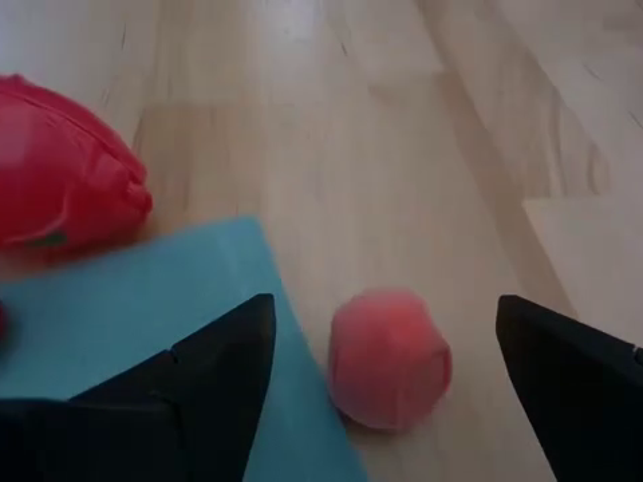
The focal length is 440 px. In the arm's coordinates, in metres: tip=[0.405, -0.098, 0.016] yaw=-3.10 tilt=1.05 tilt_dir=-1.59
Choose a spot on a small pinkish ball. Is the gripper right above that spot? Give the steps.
Small pinkish ball: at (389, 360)
Going straight down, the gripper lands at: (389, 321)
Gap right in the image: about -0.001 m
Gap up in the image: about -0.012 m
Image right, in the arm's axes = (cos(yaw), sin(yaw)) = (cos(-3.10), sin(-3.10)) = (-0.999, -0.042)
Image up, in the arm's axes = (-sin(yaw), cos(yaw)) = (0.042, -0.999)
Move = gap right * image right + gap up * image up = -0.001 * (-0.999, -0.042) + (-0.012) * (0.042, -0.999) = (0.000, 0.012) m
Target = tip + move = (0.405, -0.098) + (0.000, 0.012) = (0.405, -0.086) m
Distance to move = sqrt(0.000^2 + 0.012^2) = 0.012 m
Lined up (within 0.02 m)? 0.012 < 0.02, so yes
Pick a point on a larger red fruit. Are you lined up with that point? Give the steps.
Larger red fruit: at (16, 181)
Going straight down, the gripper lands at: (389, 321)
Gap right in the image: about -0.092 m
Gap up in the image: about 0.023 m
Image right, in the arm's axes = (cos(yaw), sin(yaw)) = (cos(-3.10), sin(-3.10)) = (-0.999, -0.042)
Image up, in the arm's axes = (-sin(yaw), cos(yaw)) = (0.042, -0.999)
Move = gap right * image right + gap up * image up = -0.092 * (-0.999, -0.042) + 0.023 * (0.042, -0.999) = (0.093, -0.019) m
Target = tip + move = (0.405, -0.098) + (0.093, -0.019) = (0.498, -0.117) m
Distance to move = sqrt(0.093^2 + (-0.019)^2) = 0.095 m
Lined up (within 0.02 m)? 0.095 >= 0.02, so no
